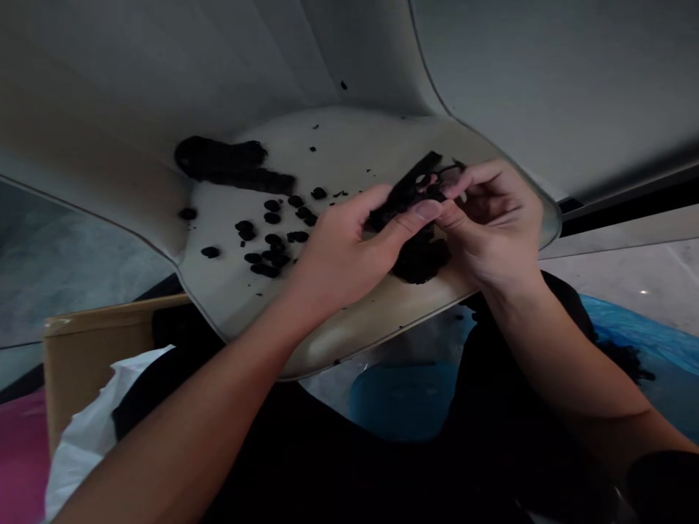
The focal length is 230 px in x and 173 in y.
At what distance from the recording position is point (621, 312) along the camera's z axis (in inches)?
17.10

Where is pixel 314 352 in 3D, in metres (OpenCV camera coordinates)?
(-0.040, 0.139, 0.269)

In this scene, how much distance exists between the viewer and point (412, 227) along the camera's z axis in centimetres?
14.9

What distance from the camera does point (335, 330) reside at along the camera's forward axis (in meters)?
0.267

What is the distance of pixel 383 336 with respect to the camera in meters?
0.266

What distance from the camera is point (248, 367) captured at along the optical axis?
0.482 feet

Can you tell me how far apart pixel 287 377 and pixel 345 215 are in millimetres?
258

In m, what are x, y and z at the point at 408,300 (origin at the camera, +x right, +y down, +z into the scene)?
(0.068, 0.059, 0.259)

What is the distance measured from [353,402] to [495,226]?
0.745m

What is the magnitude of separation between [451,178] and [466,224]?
0.043m

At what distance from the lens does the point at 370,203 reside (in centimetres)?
15.0

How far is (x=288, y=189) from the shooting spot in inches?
12.11

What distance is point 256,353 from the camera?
147 mm

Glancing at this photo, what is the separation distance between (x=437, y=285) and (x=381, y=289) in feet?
0.212

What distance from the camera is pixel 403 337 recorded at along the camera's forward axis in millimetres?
672

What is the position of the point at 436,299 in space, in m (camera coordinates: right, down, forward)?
(0.102, 0.058, 0.260)
